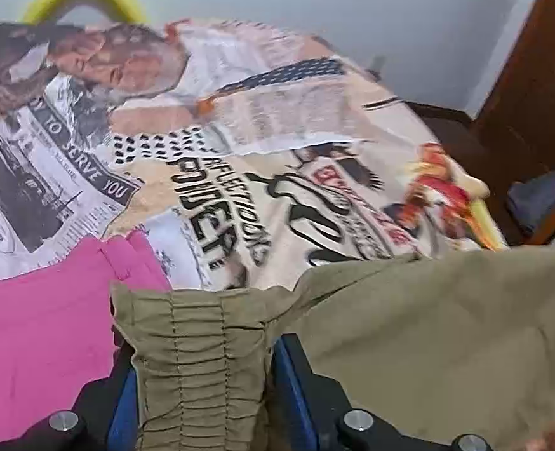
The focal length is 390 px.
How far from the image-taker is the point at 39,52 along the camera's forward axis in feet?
1.407

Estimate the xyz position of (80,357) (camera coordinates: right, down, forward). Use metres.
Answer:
(-0.156, 0.107, 0.271)

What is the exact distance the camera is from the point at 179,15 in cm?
118.8

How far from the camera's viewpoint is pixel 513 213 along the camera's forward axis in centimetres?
160.3

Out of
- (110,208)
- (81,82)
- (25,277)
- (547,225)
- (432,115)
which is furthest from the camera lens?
(432,115)

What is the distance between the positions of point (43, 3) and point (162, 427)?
4.338 feet

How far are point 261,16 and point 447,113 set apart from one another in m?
1.388

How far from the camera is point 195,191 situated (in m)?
0.396

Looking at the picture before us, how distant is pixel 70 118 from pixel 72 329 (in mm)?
274

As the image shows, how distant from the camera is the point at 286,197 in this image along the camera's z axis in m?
0.382

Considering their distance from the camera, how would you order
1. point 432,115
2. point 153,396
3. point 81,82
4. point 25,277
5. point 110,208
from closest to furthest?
1. point 153,396
2. point 25,277
3. point 110,208
4. point 81,82
5. point 432,115

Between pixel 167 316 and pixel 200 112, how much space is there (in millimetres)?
428

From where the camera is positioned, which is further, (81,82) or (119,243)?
(81,82)

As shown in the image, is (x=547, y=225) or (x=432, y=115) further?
(x=432, y=115)

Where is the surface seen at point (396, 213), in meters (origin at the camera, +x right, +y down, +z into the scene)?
(0.149, -0.016, 0.471)

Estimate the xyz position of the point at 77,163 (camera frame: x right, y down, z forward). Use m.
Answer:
(-0.236, -0.078, 0.418)

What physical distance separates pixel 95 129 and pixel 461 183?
0.480 m

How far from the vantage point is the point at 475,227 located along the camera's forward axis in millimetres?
513

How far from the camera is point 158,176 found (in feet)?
1.378

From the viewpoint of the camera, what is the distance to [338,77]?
1.791ft

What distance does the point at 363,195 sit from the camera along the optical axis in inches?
19.08

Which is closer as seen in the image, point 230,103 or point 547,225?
point 230,103

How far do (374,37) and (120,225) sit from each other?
1.600 metres
